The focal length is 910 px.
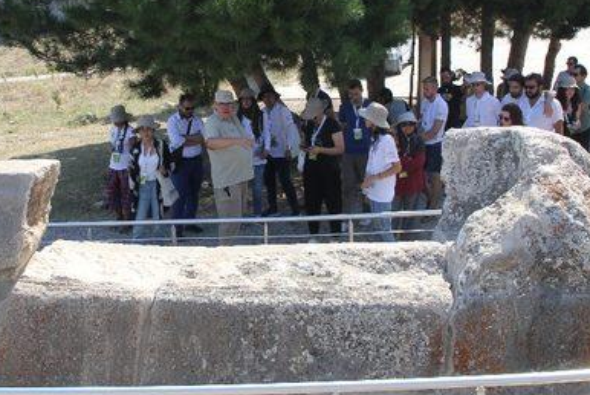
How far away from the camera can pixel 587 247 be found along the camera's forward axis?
5.00 m

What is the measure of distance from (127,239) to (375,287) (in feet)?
16.2

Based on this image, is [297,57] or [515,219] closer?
[515,219]

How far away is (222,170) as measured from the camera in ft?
27.9

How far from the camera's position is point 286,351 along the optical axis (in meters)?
5.10

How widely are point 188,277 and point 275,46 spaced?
4045 mm

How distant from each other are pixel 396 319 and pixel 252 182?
529cm

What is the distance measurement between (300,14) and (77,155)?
25.1 ft

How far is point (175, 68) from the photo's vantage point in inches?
373

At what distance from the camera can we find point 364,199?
31.3 ft

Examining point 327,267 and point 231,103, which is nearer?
point 327,267

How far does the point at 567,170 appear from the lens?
17.3ft

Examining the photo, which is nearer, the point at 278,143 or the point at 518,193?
the point at 518,193

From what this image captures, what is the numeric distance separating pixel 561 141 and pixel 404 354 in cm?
164

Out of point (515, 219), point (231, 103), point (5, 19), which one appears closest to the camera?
point (515, 219)

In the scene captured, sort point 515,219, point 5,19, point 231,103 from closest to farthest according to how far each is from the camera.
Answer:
point 515,219, point 231,103, point 5,19

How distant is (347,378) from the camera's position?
199 inches

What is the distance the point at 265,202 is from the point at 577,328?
6156 millimetres

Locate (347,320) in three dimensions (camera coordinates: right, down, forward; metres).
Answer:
(0.29, 0.68, 5.07)

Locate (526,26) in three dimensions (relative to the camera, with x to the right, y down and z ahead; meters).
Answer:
(2.96, -2.18, 11.72)

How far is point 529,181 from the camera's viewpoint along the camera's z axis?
17.2ft

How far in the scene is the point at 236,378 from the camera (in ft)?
16.9

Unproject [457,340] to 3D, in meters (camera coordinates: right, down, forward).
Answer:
(0.89, 0.78, 5.00)
